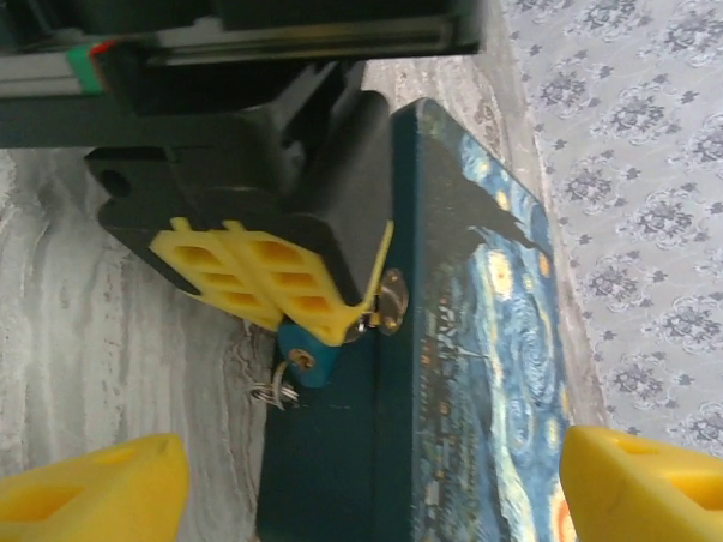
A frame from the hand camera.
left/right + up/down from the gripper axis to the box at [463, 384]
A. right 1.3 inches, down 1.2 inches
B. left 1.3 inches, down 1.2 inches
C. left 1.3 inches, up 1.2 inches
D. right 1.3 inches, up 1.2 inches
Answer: A.
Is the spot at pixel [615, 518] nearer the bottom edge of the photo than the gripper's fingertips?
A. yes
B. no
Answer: A.
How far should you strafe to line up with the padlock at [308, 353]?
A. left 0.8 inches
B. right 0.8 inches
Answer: A.
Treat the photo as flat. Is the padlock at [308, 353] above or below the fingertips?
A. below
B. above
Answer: B.
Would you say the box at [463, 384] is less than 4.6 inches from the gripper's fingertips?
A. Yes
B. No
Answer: A.
